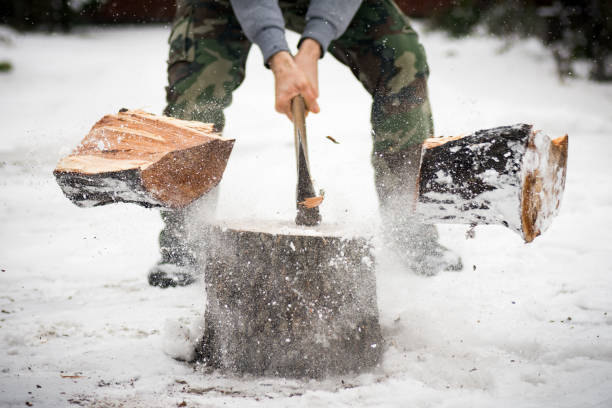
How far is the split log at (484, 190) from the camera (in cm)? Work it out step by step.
Edge pixels: (418, 181), (565, 181)
Real size ≈ 28.0 cm
Apparent size = 565 − 418 = 147 px
Focal length ≈ 1590 px
Depth = focal length × real size ÷ apparent size = 1590 × 28.0 ÷ 147 = 302.9 cm
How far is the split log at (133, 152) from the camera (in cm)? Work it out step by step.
Edge pixels: (58, 162), (226, 165)
Real size ≈ 32.9 cm
Apparent size = √((226 − 58)² + (165 − 162)²) = 168 px
Depth = focal length × real size ÷ apparent size = 1590 × 32.9 ÷ 168 = 311.4 cm
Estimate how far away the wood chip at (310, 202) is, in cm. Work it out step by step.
Edge pixels: (297, 204), (323, 199)
Real size ≈ 5.4 cm
Apparent size = √((323 − 297)² + (204 − 199)²) = 26 px
Depth = focal length × real size ÷ apparent size = 1590 × 5.4 ÷ 26 = 330.2 cm
